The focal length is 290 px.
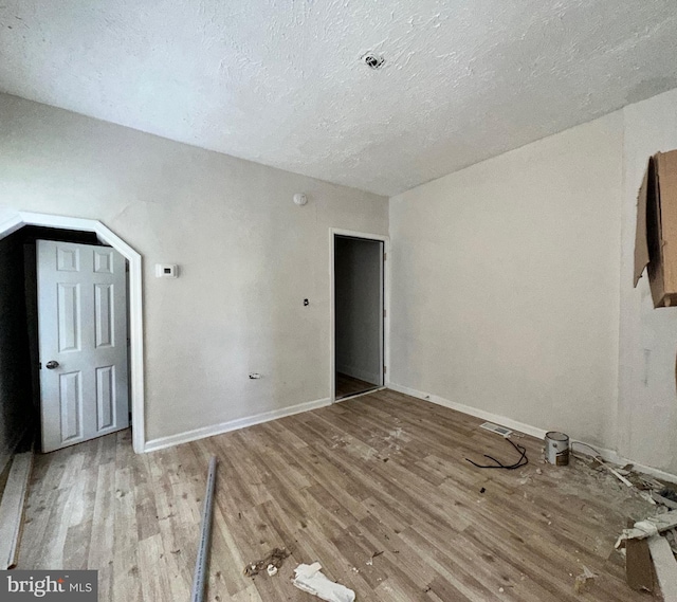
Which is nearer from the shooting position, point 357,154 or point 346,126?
point 346,126

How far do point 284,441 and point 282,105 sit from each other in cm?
286

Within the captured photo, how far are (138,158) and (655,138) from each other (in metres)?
4.03

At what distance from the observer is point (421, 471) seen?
2.30 meters

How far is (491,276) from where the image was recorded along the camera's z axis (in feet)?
10.3

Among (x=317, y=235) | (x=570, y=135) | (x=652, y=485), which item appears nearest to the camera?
(x=652, y=485)

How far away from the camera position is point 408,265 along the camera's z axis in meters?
4.04

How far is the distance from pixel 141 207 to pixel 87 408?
198 cm

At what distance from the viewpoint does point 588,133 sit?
7.94 feet

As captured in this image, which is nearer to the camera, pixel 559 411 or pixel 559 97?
pixel 559 97

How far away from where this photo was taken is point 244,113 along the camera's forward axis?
2291mm

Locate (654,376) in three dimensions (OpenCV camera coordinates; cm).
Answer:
(230, 55, 214)

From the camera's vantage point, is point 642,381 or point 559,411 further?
point 559,411

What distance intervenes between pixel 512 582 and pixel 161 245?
331 centimetres

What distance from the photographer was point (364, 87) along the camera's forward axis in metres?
1.98

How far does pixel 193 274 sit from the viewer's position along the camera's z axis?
2822 millimetres

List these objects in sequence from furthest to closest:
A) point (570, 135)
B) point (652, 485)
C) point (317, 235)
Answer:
point (317, 235) > point (570, 135) > point (652, 485)

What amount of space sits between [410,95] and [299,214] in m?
1.76

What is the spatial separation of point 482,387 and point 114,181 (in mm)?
4050

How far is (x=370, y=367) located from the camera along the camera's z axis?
4.64 meters

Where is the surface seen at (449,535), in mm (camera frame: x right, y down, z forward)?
(634, 1348, 1680)

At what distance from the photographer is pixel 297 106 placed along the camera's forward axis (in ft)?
7.19

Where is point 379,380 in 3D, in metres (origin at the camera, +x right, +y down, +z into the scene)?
(0.62, 1.20, 4.42)
